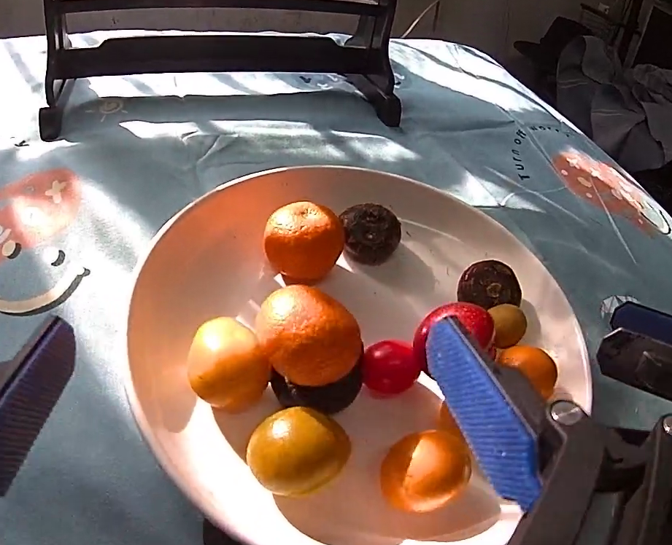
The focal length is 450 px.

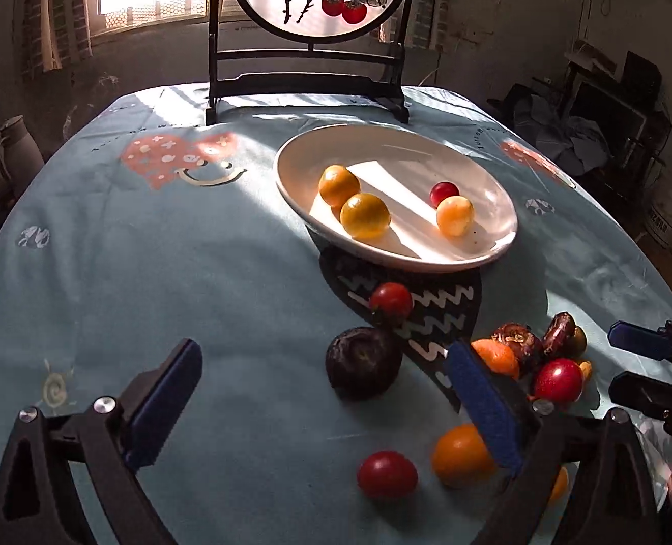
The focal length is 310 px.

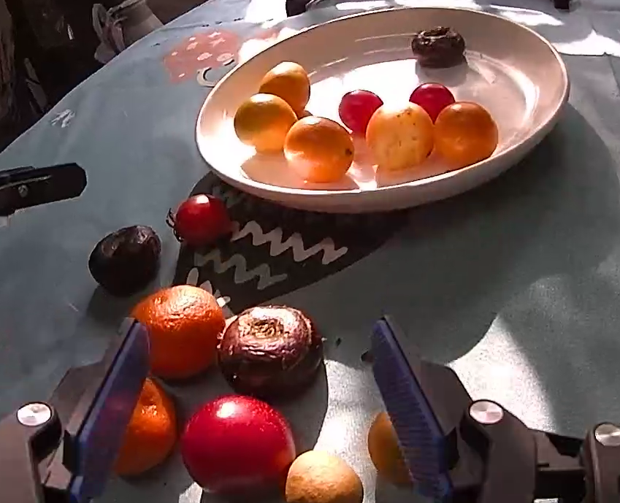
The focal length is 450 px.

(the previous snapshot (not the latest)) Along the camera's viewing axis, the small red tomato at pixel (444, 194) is 30 cm out.
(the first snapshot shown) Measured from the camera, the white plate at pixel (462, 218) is 31 cm away.
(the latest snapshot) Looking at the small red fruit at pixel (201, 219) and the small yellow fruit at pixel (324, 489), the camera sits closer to the small yellow fruit.
